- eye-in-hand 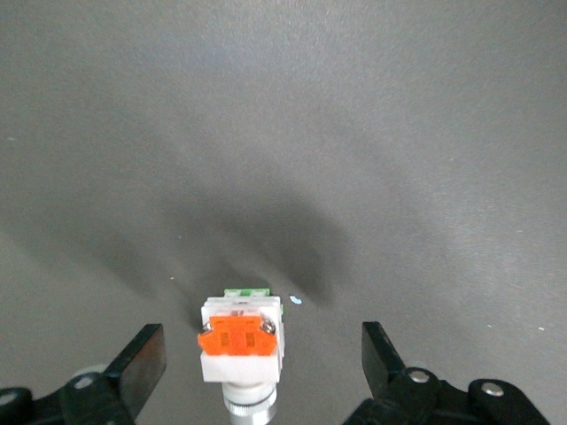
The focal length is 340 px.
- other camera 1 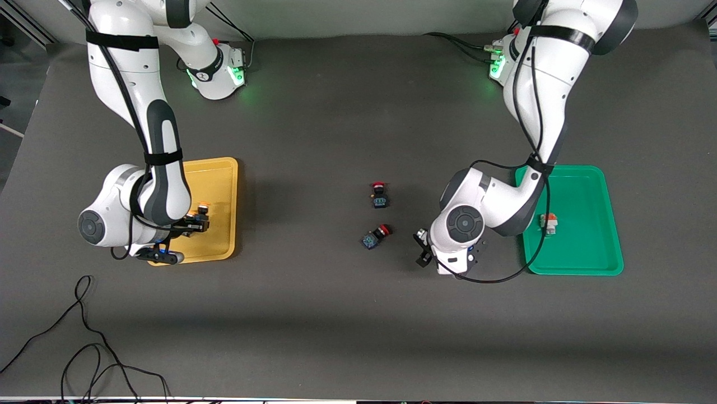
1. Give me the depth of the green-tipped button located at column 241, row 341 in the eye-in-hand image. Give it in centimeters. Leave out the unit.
15.4
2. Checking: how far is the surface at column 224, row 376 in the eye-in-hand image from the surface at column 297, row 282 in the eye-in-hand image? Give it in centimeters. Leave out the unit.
5.6
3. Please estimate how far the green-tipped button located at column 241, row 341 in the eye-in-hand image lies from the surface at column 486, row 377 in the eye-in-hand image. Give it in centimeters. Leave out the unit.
13.0
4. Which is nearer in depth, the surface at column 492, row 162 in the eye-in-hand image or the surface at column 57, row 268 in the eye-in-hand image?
surface at column 492, row 162 in the eye-in-hand image
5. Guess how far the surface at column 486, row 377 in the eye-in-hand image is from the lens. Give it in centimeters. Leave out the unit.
17.8
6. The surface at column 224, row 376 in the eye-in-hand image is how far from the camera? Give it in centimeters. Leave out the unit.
15.9
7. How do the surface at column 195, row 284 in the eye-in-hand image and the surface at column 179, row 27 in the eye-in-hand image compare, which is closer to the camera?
surface at column 179, row 27 in the eye-in-hand image
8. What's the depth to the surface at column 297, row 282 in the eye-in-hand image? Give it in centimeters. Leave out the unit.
17.5
